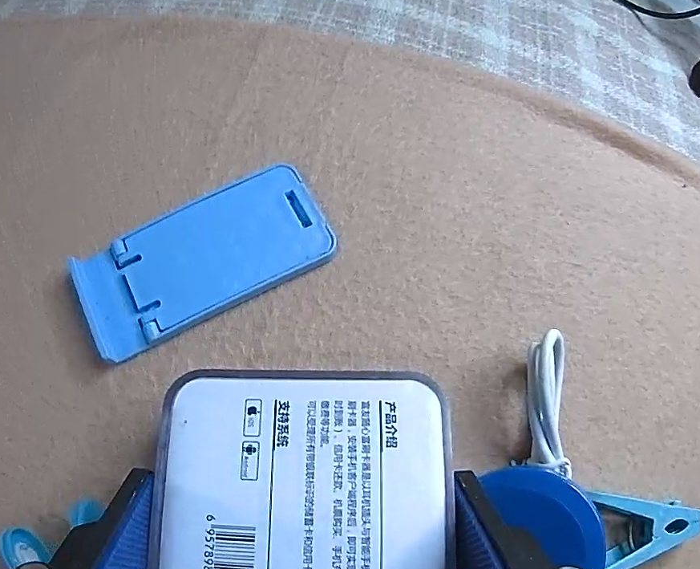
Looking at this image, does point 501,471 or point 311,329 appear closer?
point 501,471

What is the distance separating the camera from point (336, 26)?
189 millimetres

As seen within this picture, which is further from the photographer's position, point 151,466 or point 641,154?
point 641,154

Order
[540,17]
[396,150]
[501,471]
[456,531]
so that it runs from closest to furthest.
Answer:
[456,531] → [501,471] → [396,150] → [540,17]

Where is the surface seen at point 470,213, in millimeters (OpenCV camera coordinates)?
(41, -24, 163)

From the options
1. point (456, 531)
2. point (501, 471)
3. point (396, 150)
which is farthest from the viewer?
point (396, 150)

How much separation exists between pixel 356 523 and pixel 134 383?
3.09 inches

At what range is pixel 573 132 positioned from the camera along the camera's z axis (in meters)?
0.18

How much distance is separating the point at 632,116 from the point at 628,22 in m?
0.08

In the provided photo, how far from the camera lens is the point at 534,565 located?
0.248 feet

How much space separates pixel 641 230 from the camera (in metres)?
0.17

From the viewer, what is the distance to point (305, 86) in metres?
0.17

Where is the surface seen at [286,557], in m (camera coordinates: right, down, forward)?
(-0.013, 0.058, 0.094)

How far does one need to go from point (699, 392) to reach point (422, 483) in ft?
0.42

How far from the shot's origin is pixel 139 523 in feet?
0.30

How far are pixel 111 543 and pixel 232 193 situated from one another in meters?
0.11

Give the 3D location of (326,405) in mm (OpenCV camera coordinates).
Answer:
(-5, 28, 113)

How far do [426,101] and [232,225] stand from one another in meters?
0.09

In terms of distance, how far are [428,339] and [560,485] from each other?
0.06 meters

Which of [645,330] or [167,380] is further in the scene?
[645,330]

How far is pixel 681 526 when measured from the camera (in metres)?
0.13

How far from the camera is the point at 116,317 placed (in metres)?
0.14

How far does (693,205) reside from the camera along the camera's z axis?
179 millimetres
